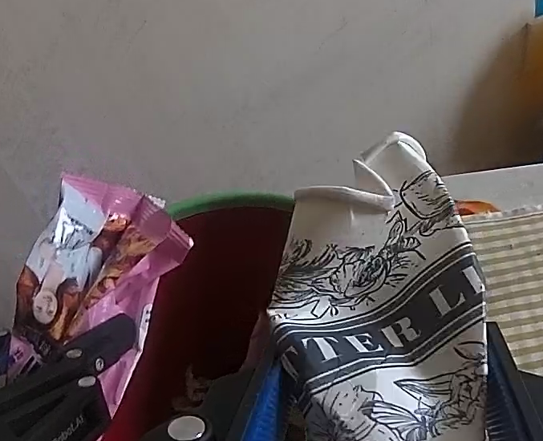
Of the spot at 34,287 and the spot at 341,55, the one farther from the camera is the spot at 341,55.
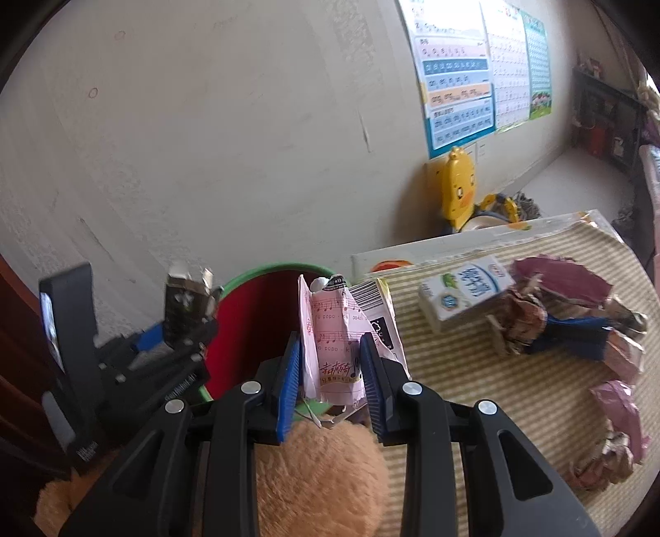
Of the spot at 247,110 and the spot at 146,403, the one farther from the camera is the spot at 247,110.
